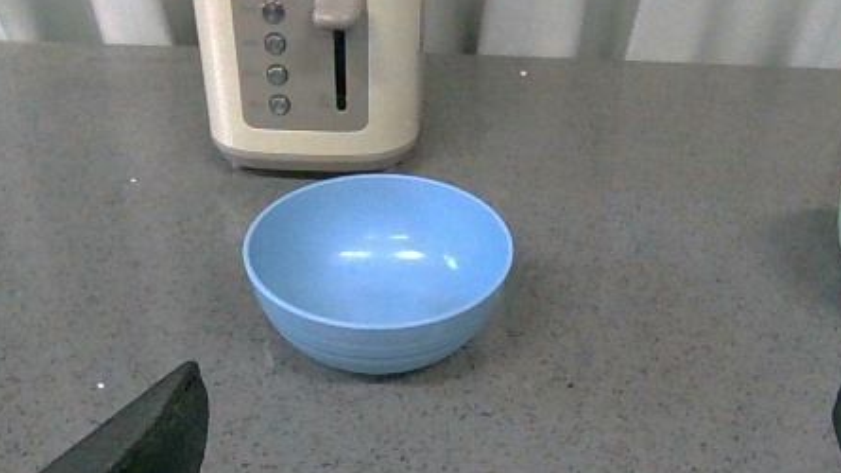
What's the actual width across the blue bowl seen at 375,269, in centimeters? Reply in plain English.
The estimated width of the blue bowl seen at 375,269 is 13 centimeters.
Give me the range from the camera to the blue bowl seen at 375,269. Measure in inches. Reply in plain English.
The range from the camera to the blue bowl seen at 375,269 is 17 inches.
